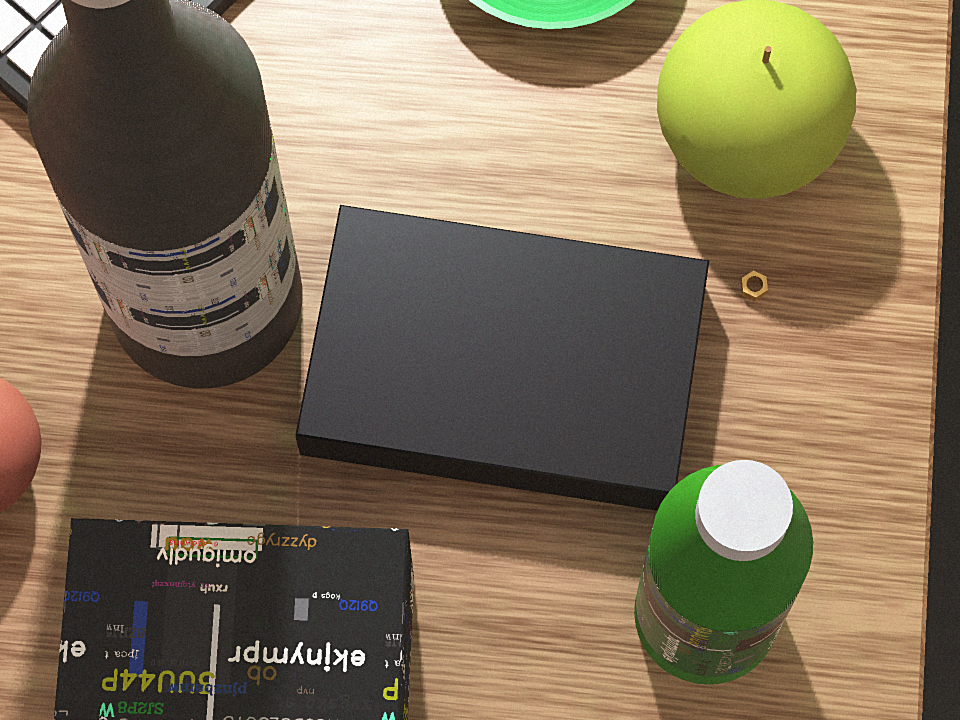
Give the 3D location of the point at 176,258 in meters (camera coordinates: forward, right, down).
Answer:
(0.864, -0.101, -0.034)

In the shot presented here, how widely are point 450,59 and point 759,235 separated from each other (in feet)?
0.470

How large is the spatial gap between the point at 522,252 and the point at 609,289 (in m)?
0.036

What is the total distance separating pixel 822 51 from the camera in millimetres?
972

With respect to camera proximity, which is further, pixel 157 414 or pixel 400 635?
pixel 157 414

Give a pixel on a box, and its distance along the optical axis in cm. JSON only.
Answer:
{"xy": [503, 358], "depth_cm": 97.4}

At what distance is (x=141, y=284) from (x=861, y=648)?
0.301 meters

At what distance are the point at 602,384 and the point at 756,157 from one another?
10.3 centimetres

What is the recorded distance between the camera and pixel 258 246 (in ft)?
2.941

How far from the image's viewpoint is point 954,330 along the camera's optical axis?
1664 millimetres

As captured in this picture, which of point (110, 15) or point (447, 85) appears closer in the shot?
point (110, 15)

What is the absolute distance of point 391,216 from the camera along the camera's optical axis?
992 mm

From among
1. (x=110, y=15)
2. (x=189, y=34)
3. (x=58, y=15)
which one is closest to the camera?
(x=110, y=15)

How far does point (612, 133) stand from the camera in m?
1.032

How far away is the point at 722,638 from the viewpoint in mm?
885

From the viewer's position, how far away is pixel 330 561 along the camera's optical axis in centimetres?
90.1

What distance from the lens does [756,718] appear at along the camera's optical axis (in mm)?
958

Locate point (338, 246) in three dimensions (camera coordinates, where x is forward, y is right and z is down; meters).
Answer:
(0.988, -0.054, -0.043)
